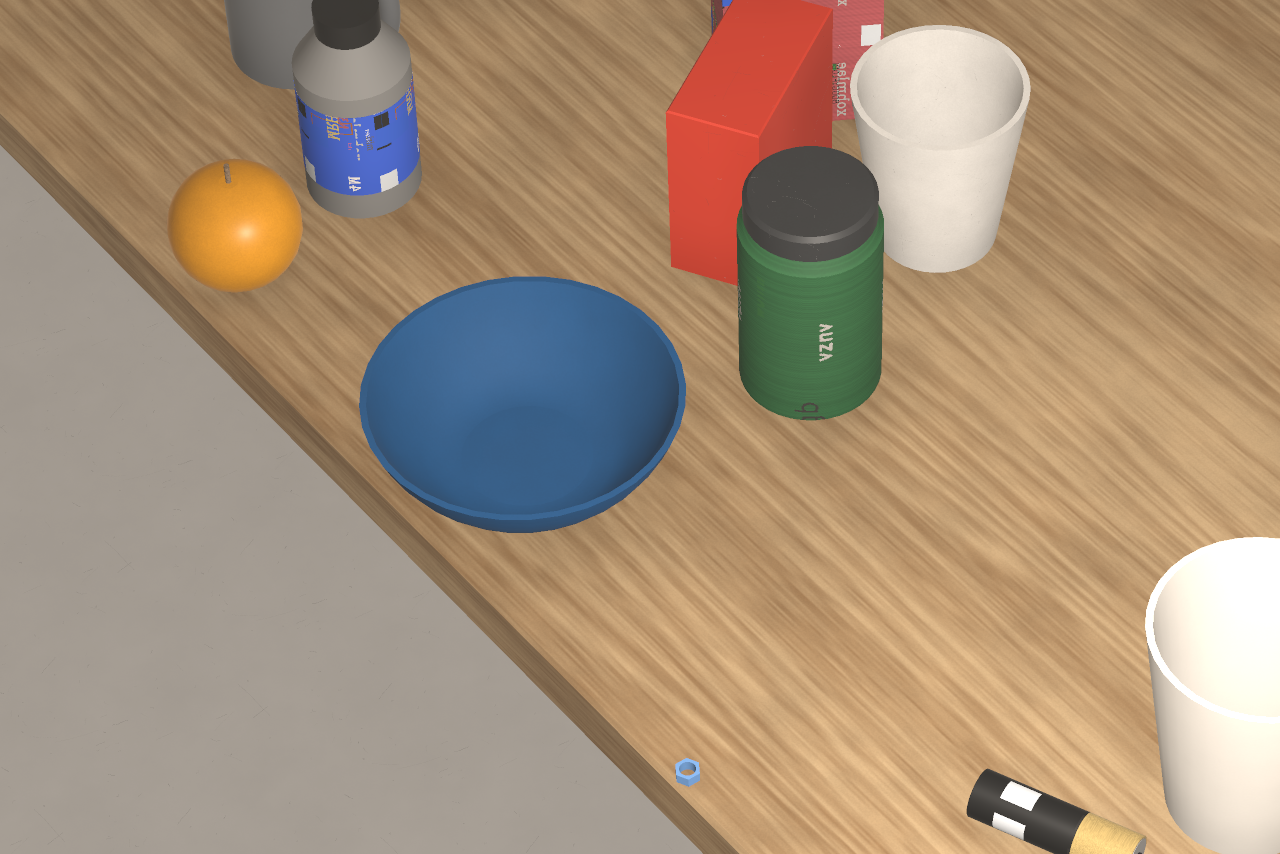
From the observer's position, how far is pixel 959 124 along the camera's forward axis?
6.316 feet

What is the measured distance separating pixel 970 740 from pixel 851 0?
371 millimetres

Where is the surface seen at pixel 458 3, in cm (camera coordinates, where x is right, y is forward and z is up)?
(-8.7, 204.5, 20.3)

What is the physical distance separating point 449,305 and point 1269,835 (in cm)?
43.1

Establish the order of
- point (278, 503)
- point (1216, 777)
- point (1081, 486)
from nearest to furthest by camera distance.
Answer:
point (1216, 777), point (1081, 486), point (278, 503)

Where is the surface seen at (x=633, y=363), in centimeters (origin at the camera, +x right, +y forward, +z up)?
(-0.3, 185.4, 2.8)

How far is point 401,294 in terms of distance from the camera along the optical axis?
191.9 centimetres

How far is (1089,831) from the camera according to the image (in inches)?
66.43

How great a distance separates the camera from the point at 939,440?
1.852 meters

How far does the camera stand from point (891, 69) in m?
1.900

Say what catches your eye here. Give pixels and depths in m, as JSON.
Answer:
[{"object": "bottle", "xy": [356, 110], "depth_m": 1.900}, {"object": "box", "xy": [743, 120], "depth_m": 1.846}]

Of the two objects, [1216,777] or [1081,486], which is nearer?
[1216,777]

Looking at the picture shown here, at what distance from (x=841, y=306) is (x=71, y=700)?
108.5 cm

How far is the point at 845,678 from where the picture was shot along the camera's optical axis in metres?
1.768

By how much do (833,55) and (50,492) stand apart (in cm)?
107.0

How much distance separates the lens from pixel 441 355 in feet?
6.112

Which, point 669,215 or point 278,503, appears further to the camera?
point 278,503

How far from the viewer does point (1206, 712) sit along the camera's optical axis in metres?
1.621
